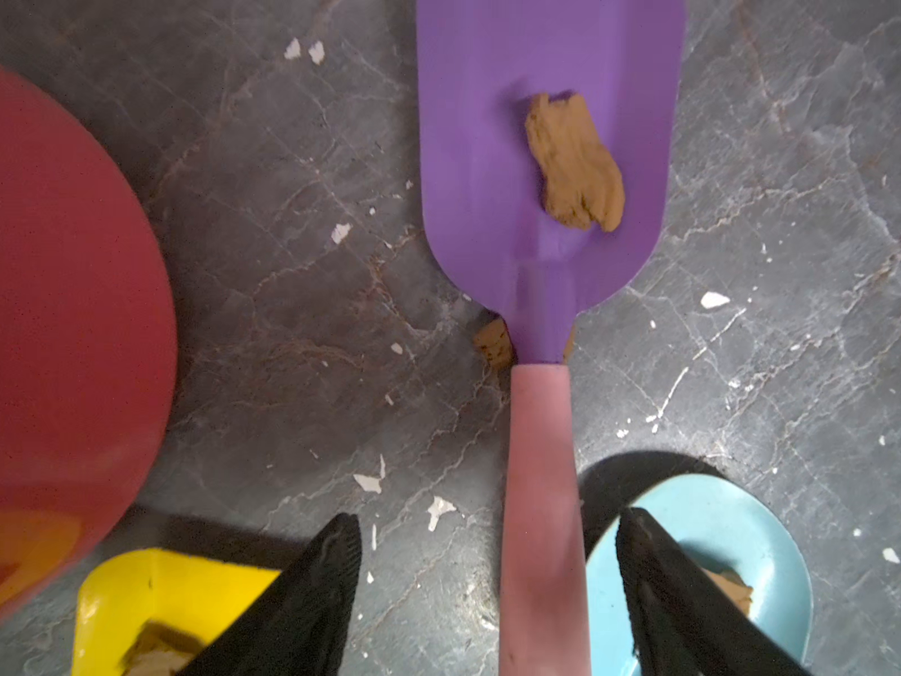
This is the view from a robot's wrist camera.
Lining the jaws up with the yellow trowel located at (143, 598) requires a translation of ten centimetres to the left and three centimetres down.
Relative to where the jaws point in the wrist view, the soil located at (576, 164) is eight centimetres up.
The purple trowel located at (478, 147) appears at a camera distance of twelve centimetres.
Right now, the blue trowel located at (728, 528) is eight centimetres from the gripper tips.
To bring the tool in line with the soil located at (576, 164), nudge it right.
